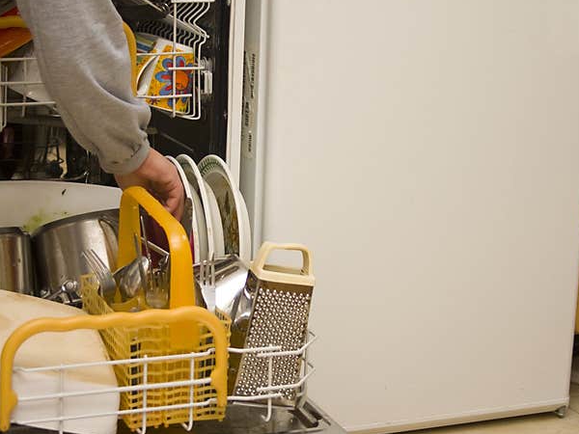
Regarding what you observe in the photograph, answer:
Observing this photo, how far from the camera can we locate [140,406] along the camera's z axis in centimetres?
109

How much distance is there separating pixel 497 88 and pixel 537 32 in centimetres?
11

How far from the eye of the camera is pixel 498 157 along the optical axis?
5.63 feet

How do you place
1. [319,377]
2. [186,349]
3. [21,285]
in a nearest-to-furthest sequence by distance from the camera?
[186,349], [21,285], [319,377]

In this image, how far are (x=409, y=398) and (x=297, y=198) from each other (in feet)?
1.32

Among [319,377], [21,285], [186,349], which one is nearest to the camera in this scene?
[186,349]

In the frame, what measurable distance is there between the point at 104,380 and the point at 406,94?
762 mm

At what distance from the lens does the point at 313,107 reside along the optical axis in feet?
5.18

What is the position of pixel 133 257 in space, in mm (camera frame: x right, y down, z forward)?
(-194, 51, 1330)

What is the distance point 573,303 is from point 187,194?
32.3 inches

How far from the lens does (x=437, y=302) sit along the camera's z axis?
5.65ft

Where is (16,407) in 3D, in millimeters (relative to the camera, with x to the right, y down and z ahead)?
(-256, 179, 1000)

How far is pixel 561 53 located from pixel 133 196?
2.74 feet

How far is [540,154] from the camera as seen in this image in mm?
1751

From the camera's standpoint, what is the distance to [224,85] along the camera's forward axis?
1.56 meters

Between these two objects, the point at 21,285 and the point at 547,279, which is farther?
the point at 547,279

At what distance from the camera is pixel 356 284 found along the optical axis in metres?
1.66

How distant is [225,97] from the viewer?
5.14 ft

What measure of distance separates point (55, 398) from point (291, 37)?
713 millimetres

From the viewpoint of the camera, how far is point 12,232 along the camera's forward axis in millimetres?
1401

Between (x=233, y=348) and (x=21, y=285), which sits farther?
(x=21, y=285)

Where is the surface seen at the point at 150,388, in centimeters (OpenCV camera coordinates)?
(-13, 16, 101)

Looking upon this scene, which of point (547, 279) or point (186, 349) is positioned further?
point (547, 279)
